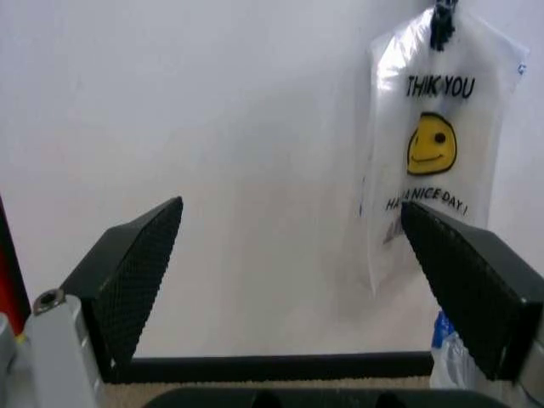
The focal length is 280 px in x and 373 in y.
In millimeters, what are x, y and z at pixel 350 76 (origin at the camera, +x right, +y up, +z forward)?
(140, 171, 474)

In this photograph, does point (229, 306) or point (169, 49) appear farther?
point (229, 306)

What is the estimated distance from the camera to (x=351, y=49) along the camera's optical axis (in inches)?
18.23

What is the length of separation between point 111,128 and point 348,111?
16.68 inches

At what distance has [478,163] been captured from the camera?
1.417 ft

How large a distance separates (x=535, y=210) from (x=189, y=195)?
0.68 m

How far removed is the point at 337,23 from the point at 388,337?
50.1cm

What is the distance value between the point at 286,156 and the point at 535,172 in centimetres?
48.4

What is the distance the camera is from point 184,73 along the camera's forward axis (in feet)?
1.53

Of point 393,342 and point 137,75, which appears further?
point 393,342

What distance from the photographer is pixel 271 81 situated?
473 millimetres

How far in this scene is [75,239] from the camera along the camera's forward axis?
1.768 ft

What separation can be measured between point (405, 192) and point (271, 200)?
9.60 inches

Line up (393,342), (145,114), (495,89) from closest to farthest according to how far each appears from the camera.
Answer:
(495,89) → (145,114) → (393,342)

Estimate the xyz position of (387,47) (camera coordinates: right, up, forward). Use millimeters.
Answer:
(175, 180, 407)

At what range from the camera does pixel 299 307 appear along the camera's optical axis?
1.942 ft

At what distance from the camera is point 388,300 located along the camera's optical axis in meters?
0.59

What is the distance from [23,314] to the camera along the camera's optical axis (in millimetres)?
586

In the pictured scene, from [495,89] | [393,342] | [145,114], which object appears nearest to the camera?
[495,89]

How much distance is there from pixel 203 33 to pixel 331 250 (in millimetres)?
381

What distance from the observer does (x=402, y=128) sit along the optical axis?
0.45 metres

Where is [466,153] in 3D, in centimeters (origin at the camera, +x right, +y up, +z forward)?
(32.5, 6.8, 45.1)
